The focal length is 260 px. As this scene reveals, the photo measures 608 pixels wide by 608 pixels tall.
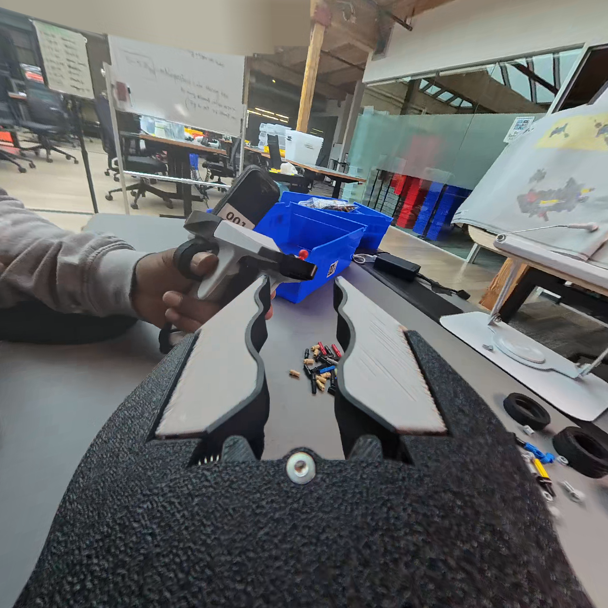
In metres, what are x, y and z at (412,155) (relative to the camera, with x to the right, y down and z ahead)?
(1.958, -2.678, 4.605)

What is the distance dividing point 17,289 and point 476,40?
5.468 m

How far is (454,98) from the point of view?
401.6 centimetres

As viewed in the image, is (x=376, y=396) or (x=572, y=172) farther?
(x=572, y=172)

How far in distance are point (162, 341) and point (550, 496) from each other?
377mm

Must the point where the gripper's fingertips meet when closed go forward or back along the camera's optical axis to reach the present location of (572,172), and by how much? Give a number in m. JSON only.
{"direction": "forward", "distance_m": 0.197}

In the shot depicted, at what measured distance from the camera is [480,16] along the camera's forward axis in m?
3.401

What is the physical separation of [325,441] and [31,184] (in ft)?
13.750

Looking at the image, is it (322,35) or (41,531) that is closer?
(41,531)

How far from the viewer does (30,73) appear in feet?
11.883

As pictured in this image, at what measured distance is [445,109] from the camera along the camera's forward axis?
13.609ft

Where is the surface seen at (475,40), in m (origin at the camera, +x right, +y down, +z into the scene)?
(2.331, -3.591, 3.474)

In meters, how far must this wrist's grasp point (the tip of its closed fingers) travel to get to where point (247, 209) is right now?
0.166

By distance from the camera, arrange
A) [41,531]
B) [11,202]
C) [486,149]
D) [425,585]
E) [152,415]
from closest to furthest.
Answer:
[425,585] → [152,415] → [41,531] → [11,202] → [486,149]

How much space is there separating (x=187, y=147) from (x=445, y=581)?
3063 millimetres

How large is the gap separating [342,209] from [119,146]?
6.921 feet

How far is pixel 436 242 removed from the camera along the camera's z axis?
15.303ft

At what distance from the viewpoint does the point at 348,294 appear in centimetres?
11.6

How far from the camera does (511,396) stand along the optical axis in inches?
12.25

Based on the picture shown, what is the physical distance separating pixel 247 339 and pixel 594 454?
39.3cm

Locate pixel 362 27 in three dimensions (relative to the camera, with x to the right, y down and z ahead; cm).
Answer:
(108.6, -513.5, 474.1)

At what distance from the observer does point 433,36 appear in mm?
3982

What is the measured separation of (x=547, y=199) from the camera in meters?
0.365

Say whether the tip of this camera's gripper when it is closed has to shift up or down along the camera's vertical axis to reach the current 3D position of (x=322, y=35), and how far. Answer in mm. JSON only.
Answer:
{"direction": "up", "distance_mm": 4752}

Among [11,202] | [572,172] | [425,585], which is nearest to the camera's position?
[425,585]

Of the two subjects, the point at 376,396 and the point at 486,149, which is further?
the point at 486,149

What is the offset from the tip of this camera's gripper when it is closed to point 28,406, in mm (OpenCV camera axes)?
(-220, 96, 52)
